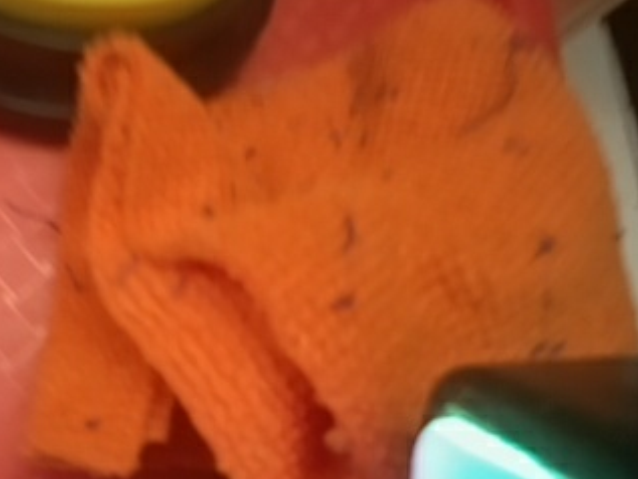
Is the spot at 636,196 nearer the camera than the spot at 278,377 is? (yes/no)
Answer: No.
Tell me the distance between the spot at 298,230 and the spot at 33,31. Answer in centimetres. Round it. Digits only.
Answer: 6
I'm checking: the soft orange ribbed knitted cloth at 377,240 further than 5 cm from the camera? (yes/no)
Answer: Yes.
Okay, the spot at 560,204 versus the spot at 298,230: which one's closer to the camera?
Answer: spot at 298,230
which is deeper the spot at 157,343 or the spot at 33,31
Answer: spot at 33,31
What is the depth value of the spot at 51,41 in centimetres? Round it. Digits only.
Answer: 10
